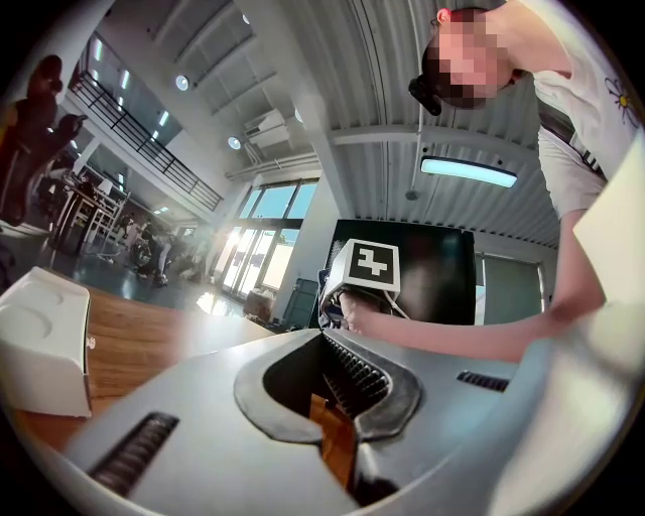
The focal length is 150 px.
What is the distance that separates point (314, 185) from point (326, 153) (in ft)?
11.09

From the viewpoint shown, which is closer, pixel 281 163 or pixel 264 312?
pixel 264 312

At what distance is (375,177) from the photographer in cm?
215.3

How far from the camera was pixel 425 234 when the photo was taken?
0.35 m

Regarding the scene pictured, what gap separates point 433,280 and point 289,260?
3423 millimetres

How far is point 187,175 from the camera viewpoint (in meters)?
4.18

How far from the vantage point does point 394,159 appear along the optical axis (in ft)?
5.75

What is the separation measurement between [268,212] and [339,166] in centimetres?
387.4

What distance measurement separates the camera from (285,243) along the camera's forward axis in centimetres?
427.7

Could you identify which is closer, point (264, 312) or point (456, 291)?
point (456, 291)

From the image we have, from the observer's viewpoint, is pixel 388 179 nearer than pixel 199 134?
Yes

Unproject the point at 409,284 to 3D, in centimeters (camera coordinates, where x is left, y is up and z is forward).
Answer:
(-20.1, -6.6, 31.8)

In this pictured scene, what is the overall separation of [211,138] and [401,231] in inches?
290.52

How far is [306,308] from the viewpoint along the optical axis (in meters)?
3.01

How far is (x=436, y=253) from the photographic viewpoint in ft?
1.05

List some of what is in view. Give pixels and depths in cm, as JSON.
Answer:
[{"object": "fridge", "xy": [433, 272], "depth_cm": 30.7}]

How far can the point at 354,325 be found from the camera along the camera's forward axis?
0.652 ft

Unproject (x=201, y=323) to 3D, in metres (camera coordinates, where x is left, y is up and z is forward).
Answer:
(0.531, -0.296, 0.538)
